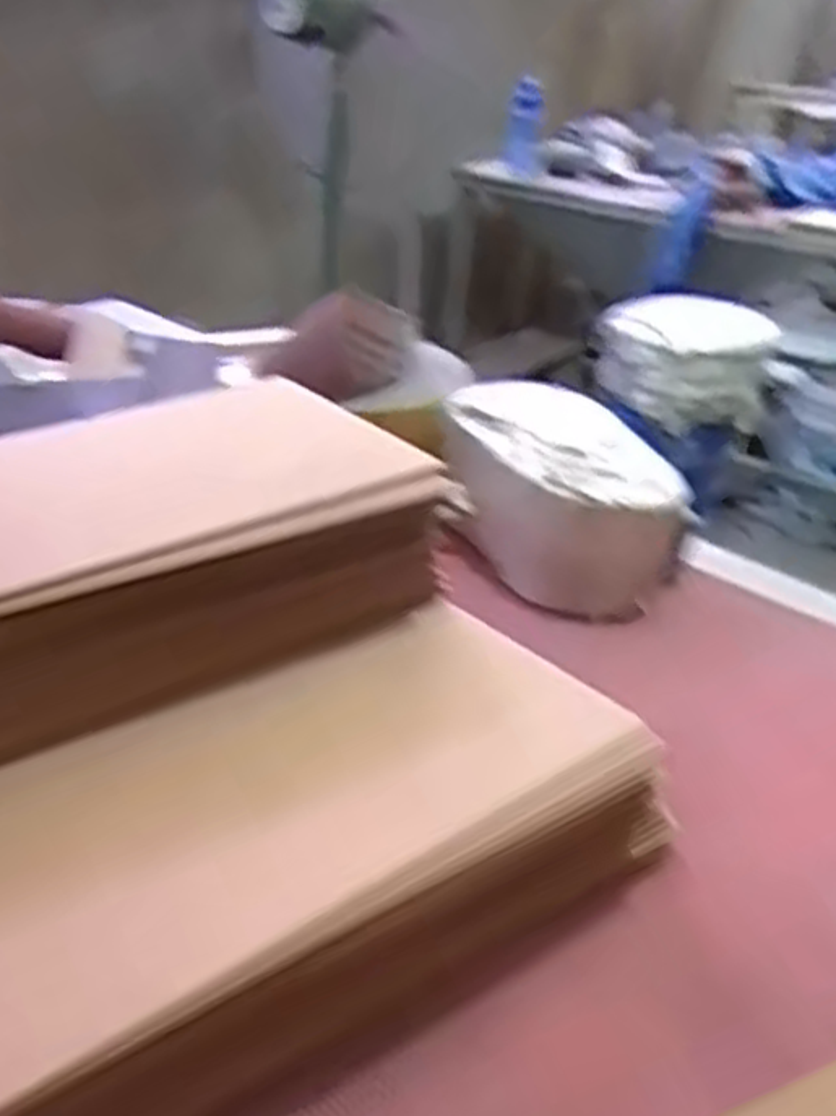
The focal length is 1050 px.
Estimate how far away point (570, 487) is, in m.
1.00
